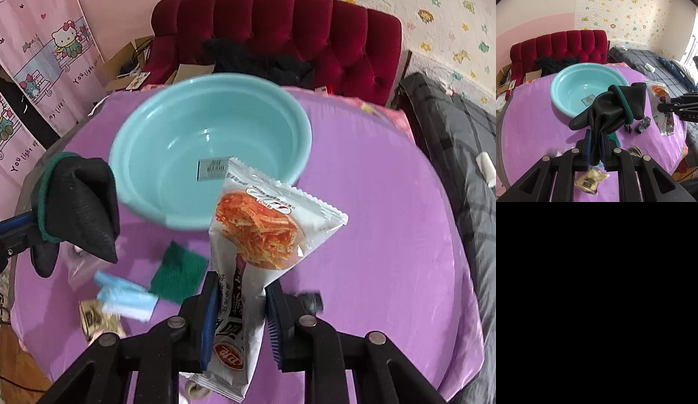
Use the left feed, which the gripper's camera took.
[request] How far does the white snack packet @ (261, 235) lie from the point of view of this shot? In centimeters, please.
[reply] It's roughly 10.3 centimeters from the lens.
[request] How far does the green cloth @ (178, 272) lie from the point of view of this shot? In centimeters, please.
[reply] It's roughly 28.0 centimeters from the lens.
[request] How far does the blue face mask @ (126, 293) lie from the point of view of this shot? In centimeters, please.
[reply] It's roughly 23.1 centimeters from the lens.
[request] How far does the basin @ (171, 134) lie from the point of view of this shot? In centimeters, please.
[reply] It's roughly 36.9 centimeters from the lens.
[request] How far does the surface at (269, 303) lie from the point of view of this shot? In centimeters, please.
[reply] It's roughly 9.4 centimeters from the lens.
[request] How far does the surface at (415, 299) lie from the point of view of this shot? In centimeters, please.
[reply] It's roughly 23.7 centimeters from the lens.
